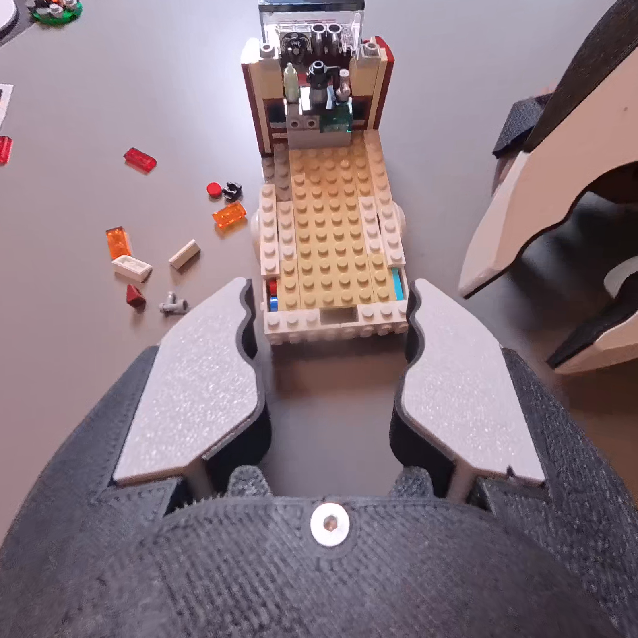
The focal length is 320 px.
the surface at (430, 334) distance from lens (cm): 9.4
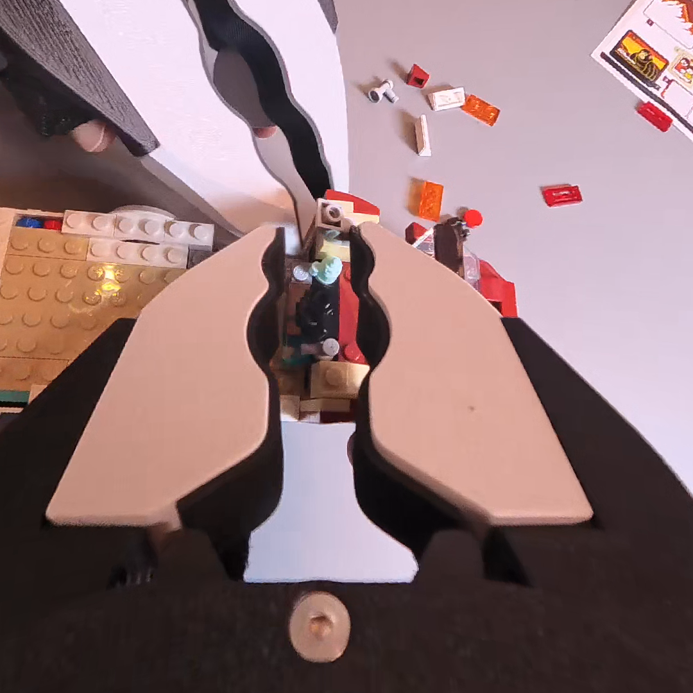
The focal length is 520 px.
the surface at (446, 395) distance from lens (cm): 8.2
